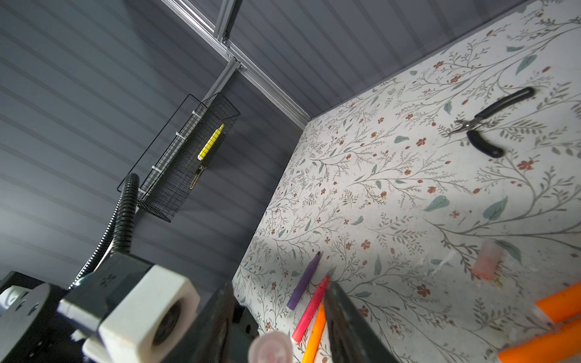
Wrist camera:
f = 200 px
- Tell me if point (111, 85) is nearer to the camera than 30 cm. Answer in JSON.
- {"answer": false}
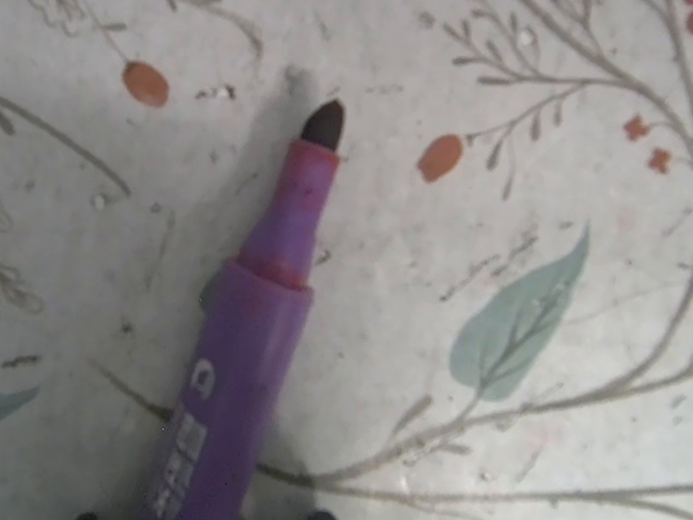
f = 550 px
- Tell me if point (203, 15) is nearer to the camera than 10 cm. Answer in JSON.
- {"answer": true}
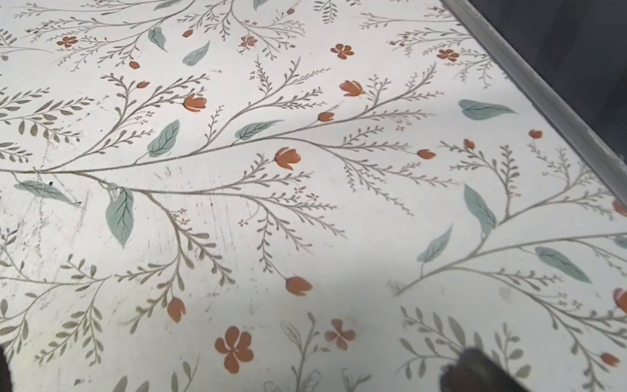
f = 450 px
- Tell me if point (308, 29) is nearer to the camera than 21 cm. Answer in JSON.
- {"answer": false}
